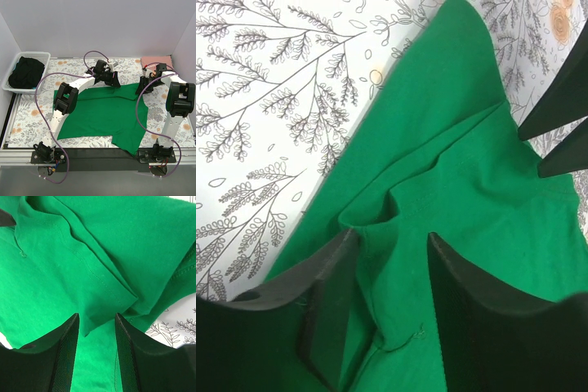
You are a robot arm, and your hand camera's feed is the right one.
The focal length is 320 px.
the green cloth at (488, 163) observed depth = 21.8 cm
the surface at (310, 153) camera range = 16.7 cm
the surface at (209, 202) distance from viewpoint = 13.9 cm
